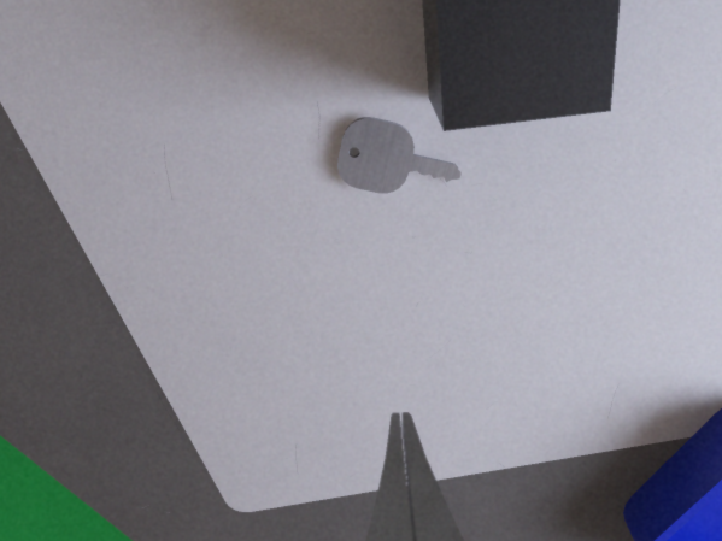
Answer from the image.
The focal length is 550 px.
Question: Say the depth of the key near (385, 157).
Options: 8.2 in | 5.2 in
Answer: 8.2 in

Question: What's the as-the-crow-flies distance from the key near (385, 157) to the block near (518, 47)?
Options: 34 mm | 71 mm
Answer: 71 mm

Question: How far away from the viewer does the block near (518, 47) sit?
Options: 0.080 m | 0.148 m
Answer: 0.148 m

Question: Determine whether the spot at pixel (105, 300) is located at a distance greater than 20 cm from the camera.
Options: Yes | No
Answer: Yes

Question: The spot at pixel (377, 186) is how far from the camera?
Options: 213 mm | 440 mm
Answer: 213 mm

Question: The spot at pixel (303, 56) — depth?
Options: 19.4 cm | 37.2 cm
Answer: 19.4 cm

